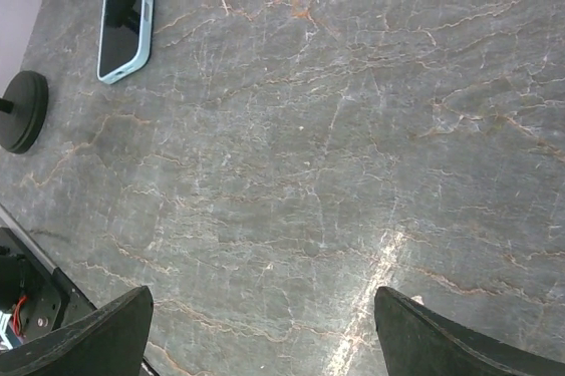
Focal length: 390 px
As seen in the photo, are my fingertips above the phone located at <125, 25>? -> No.
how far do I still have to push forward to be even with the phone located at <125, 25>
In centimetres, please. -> 34.0 cm.
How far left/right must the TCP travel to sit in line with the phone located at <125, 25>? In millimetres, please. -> Left by 139 mm.
